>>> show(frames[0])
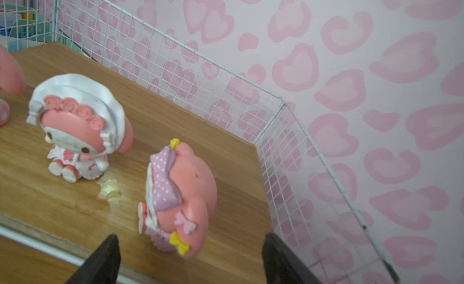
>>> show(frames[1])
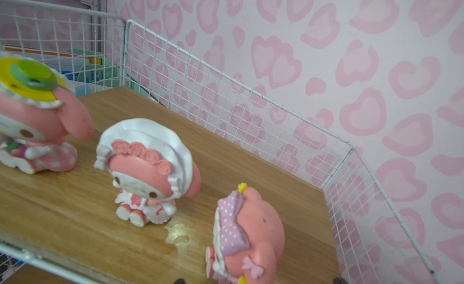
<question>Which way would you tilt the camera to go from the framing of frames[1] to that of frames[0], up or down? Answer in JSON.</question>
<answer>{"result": "down"}</answer>
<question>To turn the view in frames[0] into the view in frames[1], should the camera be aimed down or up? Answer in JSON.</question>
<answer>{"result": "up"}</answer>
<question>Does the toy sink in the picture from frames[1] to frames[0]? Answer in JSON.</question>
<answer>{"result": "no"}</answer>
